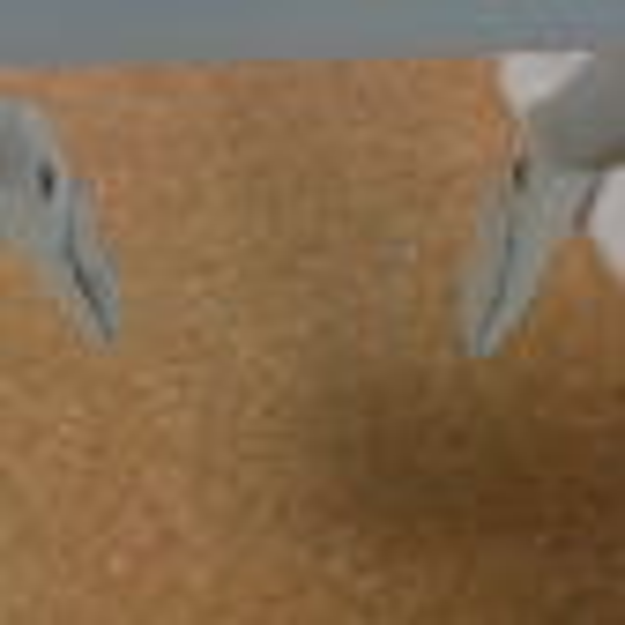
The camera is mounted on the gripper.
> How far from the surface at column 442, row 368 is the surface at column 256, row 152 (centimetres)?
15.2 centimetres
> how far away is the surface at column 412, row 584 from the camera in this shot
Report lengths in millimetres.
276 millimetres
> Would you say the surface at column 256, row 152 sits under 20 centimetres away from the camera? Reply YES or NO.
NO
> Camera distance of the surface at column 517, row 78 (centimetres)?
39.6 centimetres
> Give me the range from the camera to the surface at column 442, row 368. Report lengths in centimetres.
32.4 centimetres
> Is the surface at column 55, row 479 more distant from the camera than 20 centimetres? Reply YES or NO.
YES
